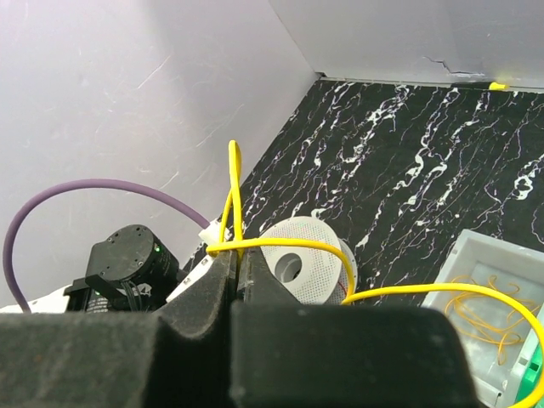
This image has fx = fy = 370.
Question: What is the depth value of point (243, 46)?
Answer: around 86.5 centimeters

Question: please estimate depth for point (29, 180)
Answer: around 67.0 centimeters

Question: Give me the depth of point (494, 103).
Answer: around 65.8 centimeters

Question: Roughly how far is point (126, 95) from point (154, 79) in the actual scene?
Answer: around 6.8 centimeters

Question: Find the depth of point (126, 95).
Answer: around 73.6 centimeters

